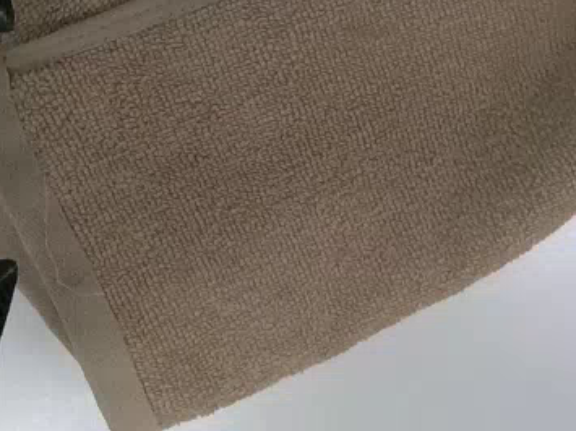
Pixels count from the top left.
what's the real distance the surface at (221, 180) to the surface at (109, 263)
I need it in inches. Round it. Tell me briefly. Around 2 inches, point to point.
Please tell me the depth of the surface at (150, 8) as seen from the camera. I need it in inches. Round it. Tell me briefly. It's 7 inches away.
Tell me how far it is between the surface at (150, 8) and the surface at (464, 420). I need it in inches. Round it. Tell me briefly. About 9 inches, straight-line.
